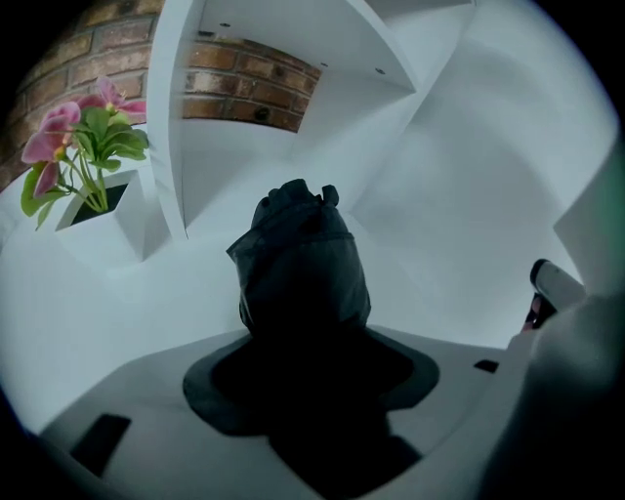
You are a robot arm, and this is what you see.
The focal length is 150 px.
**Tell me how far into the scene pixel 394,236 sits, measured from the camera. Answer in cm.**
43

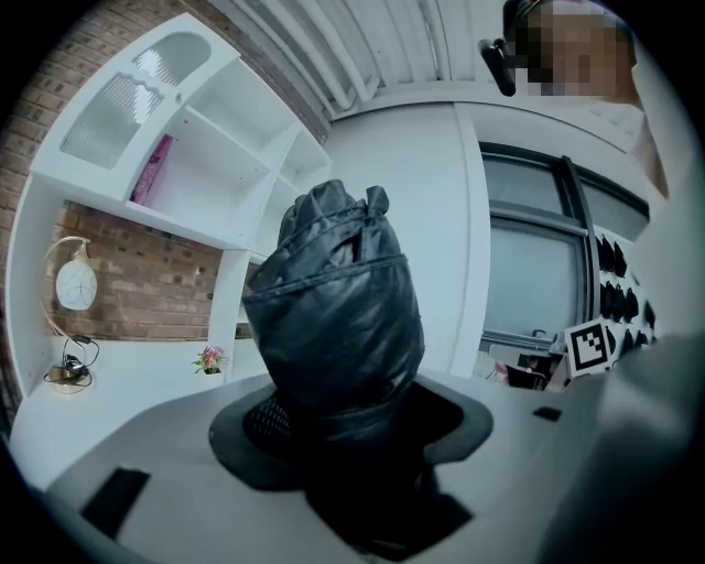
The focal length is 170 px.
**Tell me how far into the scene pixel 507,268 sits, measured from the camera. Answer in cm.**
89

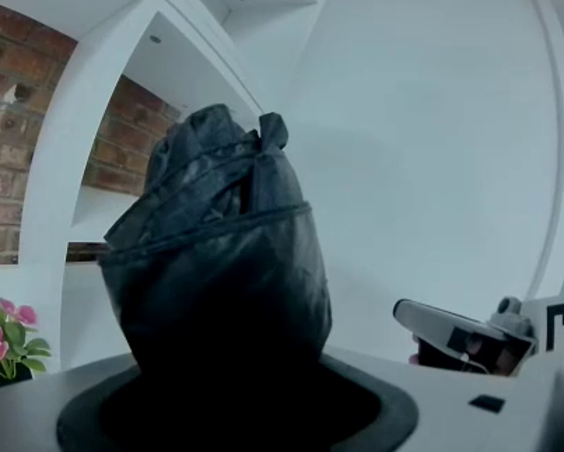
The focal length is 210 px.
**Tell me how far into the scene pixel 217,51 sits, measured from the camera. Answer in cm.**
22

